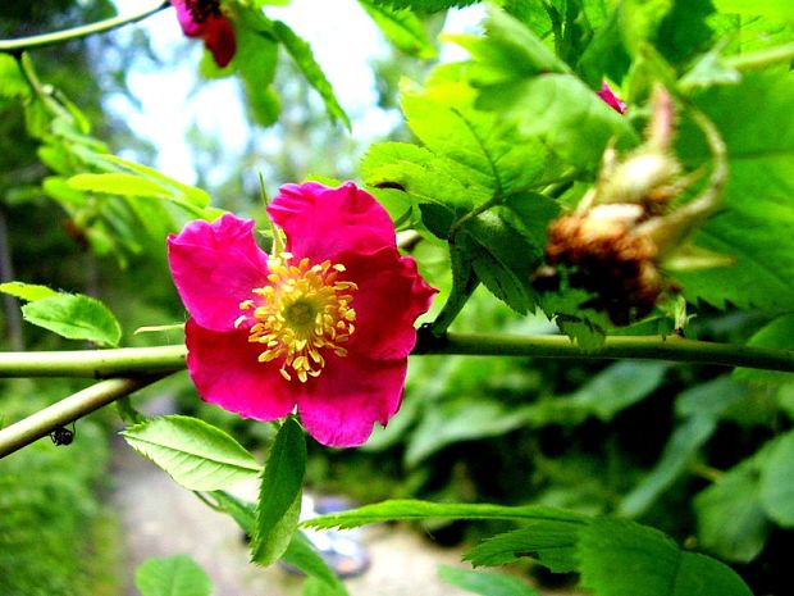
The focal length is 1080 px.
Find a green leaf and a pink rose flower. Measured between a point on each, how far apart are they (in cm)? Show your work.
Green leaf: at (436, 513), depth ≈ 17.6 cm
Pink rose flower: at (301, 313), depth ≈ 18.1 cm
Difference across the image ≈ 3.9 cm
Depth difference = 18.1 - 17.6 = 0.5 cm
Distance = sqrt(difference across the image^2 + depth difference^2) = sqrt(3.9^2 + 0.5^2) = 3.9 cm
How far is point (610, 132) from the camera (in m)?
0.132
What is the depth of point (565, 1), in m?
0.153
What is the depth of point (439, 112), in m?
0.149
